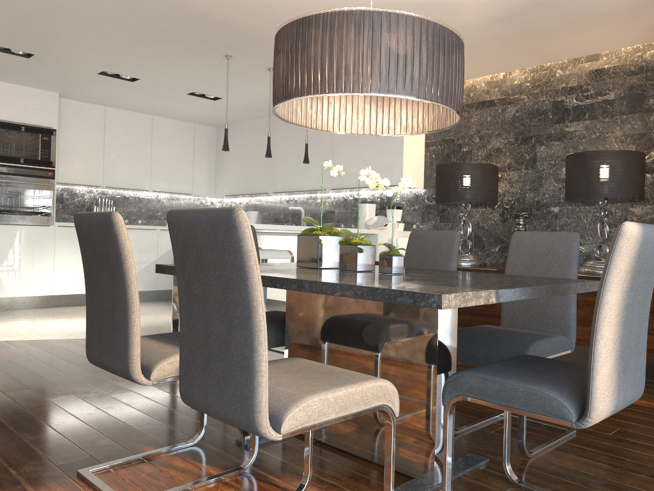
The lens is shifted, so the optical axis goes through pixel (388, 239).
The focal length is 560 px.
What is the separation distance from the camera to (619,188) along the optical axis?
4.18m

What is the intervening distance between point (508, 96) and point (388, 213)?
1735mm

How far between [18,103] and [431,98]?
6.02 m

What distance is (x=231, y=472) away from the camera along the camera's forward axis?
6.88ft

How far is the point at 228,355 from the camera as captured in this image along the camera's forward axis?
141 centimetres

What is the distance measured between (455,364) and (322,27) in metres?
1.33

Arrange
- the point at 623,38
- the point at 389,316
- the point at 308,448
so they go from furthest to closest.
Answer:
the point at 623,38
the point at 389,316
the point at 308,448

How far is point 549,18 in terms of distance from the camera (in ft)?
13.1

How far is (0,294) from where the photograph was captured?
6.13 metres

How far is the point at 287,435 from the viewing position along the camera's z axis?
55.2 inches

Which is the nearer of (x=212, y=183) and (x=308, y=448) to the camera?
(x=308, y=448)

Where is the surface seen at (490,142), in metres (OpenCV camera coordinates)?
(1.00, -0.96, 5.56)

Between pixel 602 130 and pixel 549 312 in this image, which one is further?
pixel 602 130

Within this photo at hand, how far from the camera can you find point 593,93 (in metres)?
4.88

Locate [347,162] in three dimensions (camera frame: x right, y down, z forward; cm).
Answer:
(-47, -88, 642)

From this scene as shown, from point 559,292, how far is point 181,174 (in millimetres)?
7012

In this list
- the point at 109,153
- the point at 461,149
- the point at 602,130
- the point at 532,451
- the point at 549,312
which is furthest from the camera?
the point at 109,153

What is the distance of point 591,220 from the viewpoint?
487 cm

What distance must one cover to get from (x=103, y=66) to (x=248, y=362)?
16.8ft

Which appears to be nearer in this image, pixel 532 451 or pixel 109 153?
pixel 532 451

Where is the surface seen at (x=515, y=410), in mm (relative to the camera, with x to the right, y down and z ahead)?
(374, 502, 1658)

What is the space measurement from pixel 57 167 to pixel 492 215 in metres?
5.19

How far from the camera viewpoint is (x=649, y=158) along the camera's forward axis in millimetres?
4557
